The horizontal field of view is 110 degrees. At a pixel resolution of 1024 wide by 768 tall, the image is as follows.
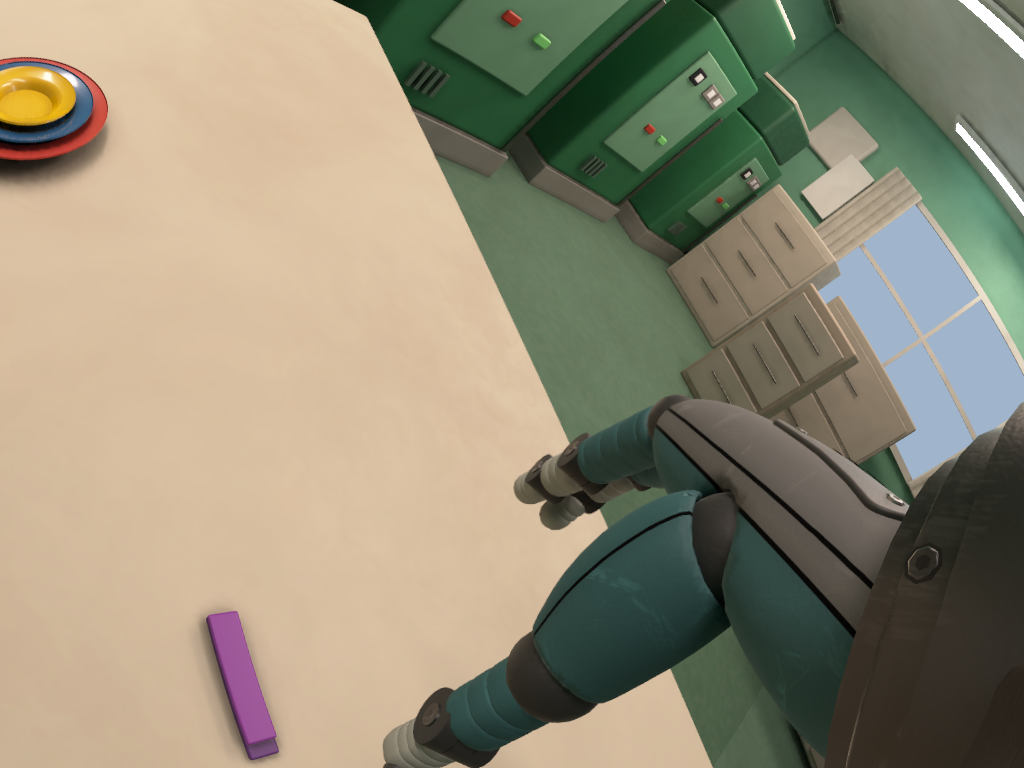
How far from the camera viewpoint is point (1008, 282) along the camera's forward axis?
11.416 ft

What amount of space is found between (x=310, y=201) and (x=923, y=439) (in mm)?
5520

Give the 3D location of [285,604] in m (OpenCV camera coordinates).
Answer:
(-0.146, 0.142, 0.300)

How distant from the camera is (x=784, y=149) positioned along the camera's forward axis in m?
4.124

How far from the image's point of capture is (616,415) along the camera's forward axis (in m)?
2.507

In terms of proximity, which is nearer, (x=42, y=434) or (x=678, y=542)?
(x=678, y=542)

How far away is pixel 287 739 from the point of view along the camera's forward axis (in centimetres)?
24.8

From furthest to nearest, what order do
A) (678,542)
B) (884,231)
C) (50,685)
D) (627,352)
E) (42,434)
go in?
(884,231)
(627,352)
(42,434)
(50,685)
(678,542)

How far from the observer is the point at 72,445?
0.808ft

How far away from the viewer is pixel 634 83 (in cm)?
296.5

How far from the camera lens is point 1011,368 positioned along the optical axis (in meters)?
3.448

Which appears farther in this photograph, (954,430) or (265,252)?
(954,430)

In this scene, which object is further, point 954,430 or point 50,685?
point 954,430

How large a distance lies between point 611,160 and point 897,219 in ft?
10.584

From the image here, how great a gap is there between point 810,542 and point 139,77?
69.0cm

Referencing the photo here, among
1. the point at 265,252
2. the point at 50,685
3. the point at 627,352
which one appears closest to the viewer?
the point at 50,685

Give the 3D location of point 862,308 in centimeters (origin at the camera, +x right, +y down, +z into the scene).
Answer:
(350.6, -75.5, 448.6)

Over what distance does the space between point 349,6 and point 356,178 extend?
229.2cm

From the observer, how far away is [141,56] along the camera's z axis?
440mm

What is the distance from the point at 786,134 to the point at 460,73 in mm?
3213

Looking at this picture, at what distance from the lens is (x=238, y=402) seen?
13.96 inches

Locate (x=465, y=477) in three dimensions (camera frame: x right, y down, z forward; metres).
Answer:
(-0.043, 0.086, 0.482)

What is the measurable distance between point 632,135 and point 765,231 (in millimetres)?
1695
